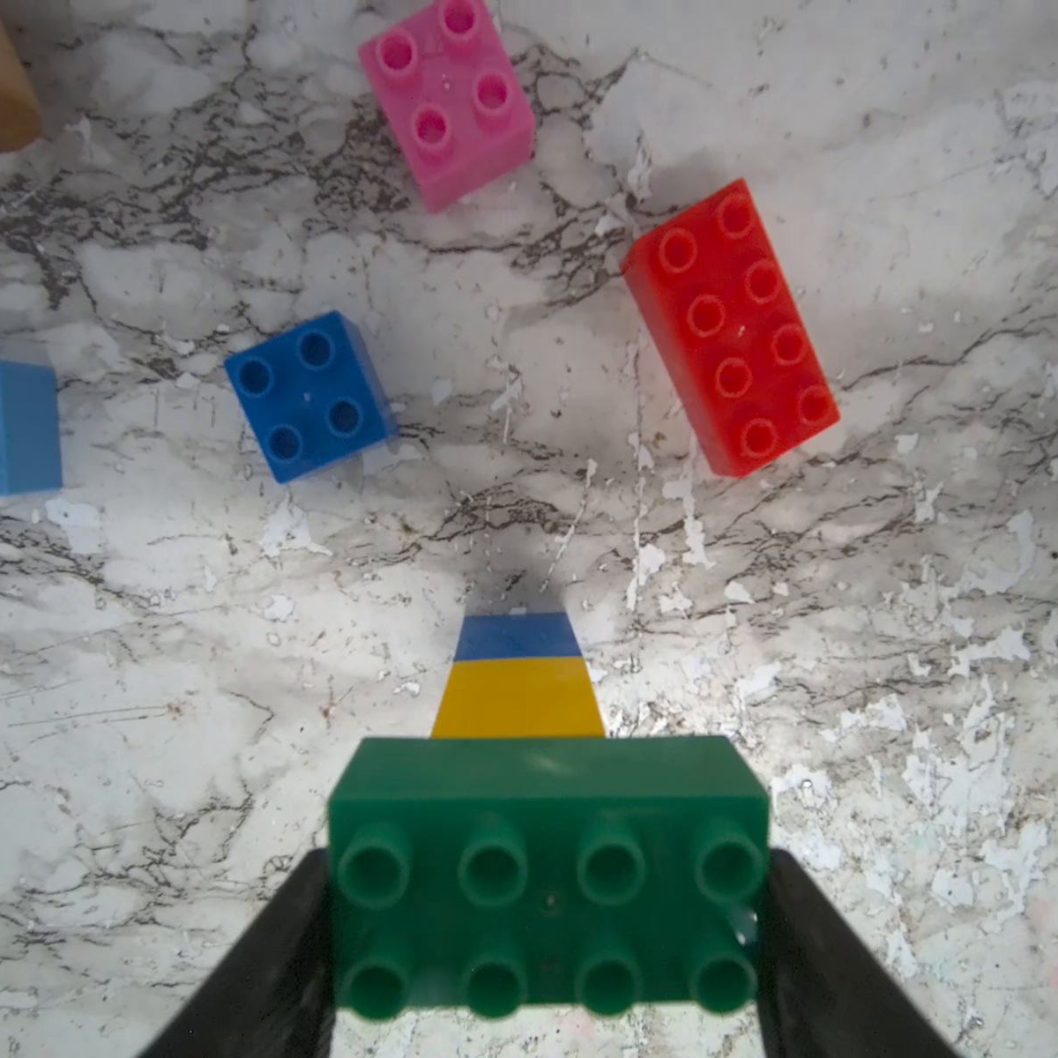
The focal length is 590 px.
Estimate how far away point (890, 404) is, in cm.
17.9
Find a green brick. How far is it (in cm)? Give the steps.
Pixel: (547, 868)
Edges: (334, 879), (764, 876)
Size in the image = √((764 − 334)² + (879 − 876)²) = 430 px
True size ≈ 5.5 cm
Distance = focal length × true size ÷ size in the image = 590 × 5.5 ÷ 430 = 7.5 cm
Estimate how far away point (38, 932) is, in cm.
18.9
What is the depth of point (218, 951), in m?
0.194
